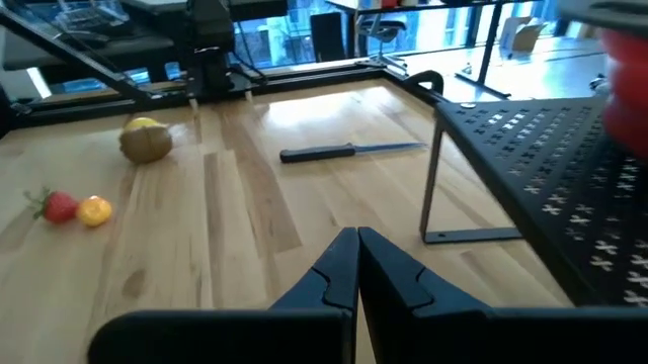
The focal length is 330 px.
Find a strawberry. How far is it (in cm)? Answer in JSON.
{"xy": [55, 205], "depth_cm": 34.8}
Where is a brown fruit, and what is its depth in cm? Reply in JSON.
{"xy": [145, 142], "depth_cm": 44.8}
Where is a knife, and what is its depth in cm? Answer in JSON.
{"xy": [291, 156], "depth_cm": 45.3}
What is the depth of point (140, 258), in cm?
31.4
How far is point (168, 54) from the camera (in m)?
0.884
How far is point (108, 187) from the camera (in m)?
0.415
